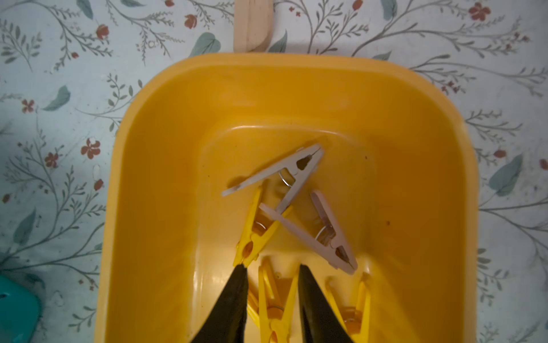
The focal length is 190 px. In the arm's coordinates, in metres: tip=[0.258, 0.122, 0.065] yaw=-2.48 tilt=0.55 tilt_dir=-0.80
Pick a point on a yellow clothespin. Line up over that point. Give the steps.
Yellow clothespin: at (254, 239)
Going straight down, the gripper lands at: (277, 244)
Error right in the picture ≈ -0.016 m
Error up in the picture ≈ 0.007 m
Picture right, in the arm's axes = (cos(yaw), sin(yaw)) = (cos(-2.48), sin(-2.48)) = (-0.789, -0.614)
Picture up, in the arm's axes = (-sin(yaw), cos(yaw)) = (0.614, -0.789)
Move = error right × picture right + error up × picture up = -0.016 × (-0.789, -0.614) + 0.007 × (0.614, -0.789) = (0.017, 0.004) m
New position = tip + move = (0.258, 0.122) + (0.017, 0.004) = (0.275, 0.126) m
Distance to move = √(0.017² + 0.004²) = 0.017 m
Lined up already (within 0.02 m)? 0.017 < 0.02, so yes
